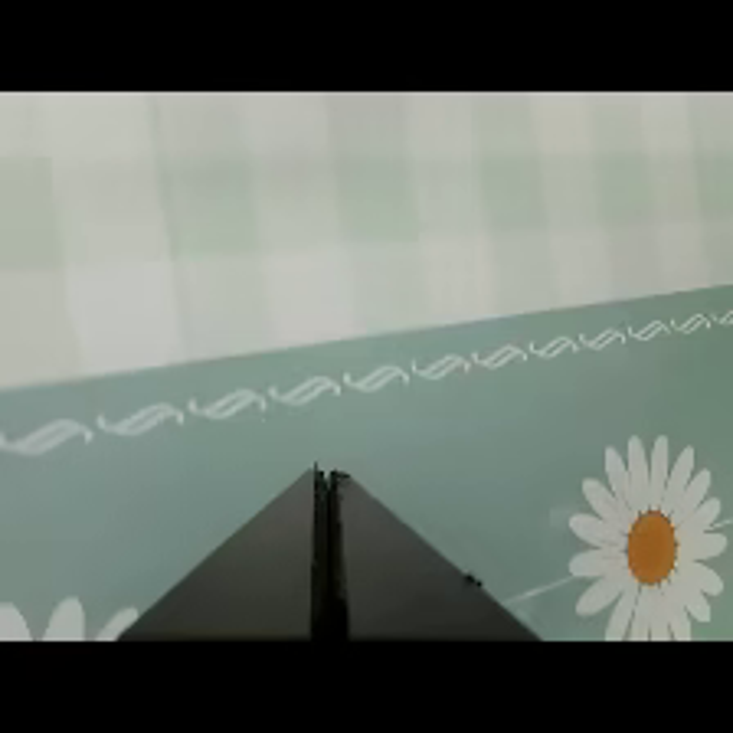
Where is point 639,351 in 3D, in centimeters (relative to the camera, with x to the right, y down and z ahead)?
(15.9, -1.5, 42.0)

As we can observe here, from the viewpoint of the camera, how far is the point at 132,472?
0.290 m

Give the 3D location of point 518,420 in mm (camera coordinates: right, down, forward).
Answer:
(85, 20, 379)

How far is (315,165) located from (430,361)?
0.100m

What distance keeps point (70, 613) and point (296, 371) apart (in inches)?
4.91

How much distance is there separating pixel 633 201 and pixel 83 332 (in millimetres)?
296

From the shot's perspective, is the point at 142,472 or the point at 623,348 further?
the point at 623,348

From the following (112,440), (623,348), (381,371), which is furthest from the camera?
(623,348)

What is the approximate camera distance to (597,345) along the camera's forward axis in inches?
15.98

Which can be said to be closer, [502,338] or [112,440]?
[112,440]

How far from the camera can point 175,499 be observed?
0.298m

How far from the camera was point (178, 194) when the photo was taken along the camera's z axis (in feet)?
0.992

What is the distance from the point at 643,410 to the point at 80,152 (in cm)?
30.5

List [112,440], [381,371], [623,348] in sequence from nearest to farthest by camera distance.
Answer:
[112,440] → [381,371] → [623,348]

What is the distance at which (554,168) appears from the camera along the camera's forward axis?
1.300 feet

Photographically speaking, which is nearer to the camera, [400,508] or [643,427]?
[400,508]

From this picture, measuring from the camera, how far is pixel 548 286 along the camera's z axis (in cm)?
39.2

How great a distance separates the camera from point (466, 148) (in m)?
0.370

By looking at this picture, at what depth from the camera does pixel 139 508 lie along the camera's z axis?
29.1 cm

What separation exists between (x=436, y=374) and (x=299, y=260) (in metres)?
0.083

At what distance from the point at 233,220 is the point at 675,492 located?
281 millimetres

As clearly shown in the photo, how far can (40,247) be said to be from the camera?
27.8 centimetres

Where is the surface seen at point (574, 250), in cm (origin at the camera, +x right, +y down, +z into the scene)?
(11.9, -6.6, 40.1)
